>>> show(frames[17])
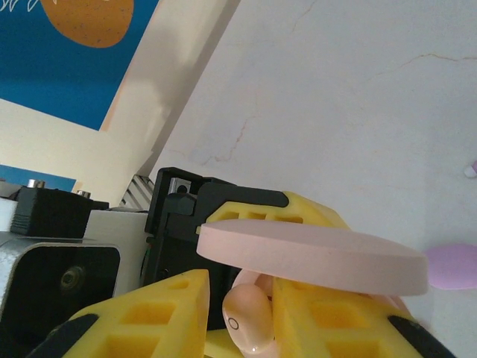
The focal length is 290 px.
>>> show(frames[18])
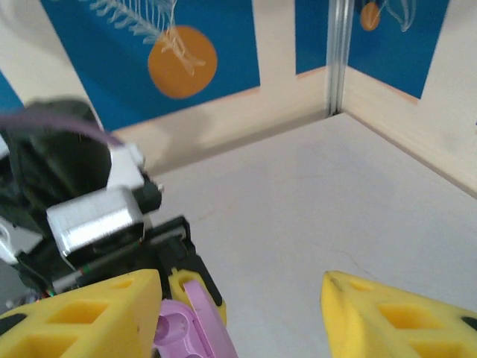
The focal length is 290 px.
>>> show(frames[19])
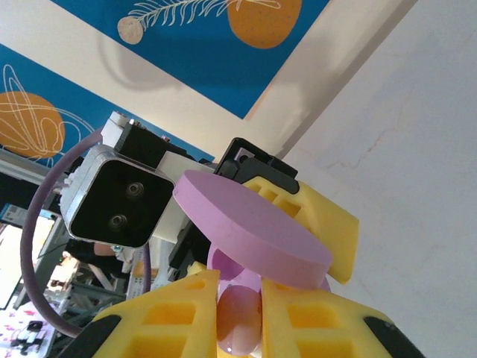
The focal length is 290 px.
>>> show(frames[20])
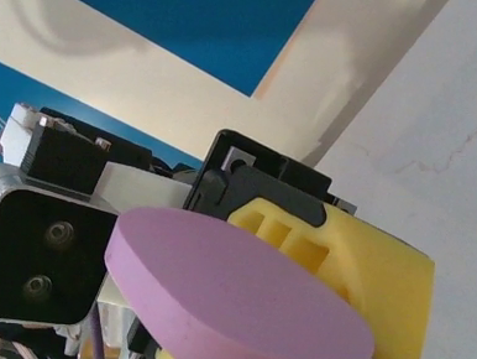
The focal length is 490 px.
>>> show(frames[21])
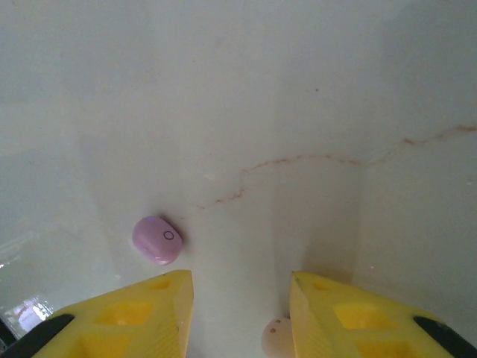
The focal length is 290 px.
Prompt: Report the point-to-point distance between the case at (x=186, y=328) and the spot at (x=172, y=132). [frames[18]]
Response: It's about 658 mm.

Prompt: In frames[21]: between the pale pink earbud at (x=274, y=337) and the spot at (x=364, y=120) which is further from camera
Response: The pale pink earbud at (x=274, y=337) is more distant.

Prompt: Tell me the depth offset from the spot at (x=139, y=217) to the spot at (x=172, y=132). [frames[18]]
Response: Just about 619 mm.

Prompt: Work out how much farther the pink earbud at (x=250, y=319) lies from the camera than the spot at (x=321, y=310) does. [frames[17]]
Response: Looks like 28 mm.

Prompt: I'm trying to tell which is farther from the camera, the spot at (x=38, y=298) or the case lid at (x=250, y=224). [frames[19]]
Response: The spot at (x=38, y=298) is further.

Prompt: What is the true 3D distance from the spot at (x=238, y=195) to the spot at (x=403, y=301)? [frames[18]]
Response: ~597 mm

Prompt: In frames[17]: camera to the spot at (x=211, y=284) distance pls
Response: Approximately 143 mm.

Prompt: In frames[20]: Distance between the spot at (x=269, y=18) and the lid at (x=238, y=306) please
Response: roughly 646 mm

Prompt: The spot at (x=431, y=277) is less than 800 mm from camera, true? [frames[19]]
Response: yep

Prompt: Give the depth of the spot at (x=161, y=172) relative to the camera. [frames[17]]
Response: It's about 149 mm away.

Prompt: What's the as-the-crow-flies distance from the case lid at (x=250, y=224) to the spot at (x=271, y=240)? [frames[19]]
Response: Approximately 7 mm.

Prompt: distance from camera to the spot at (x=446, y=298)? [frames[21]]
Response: About 74 mm.

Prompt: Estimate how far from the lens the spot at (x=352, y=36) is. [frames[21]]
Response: Approximately 65 mm.

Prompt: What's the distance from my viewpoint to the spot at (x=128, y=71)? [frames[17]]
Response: Looks like 604 mm.

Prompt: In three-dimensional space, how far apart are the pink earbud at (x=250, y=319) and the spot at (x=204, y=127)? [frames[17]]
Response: roughly 529 mm

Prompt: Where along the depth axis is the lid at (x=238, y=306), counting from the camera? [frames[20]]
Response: It's about 72 mm away.

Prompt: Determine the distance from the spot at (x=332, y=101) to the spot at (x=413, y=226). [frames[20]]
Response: They're about 288 mm apart.

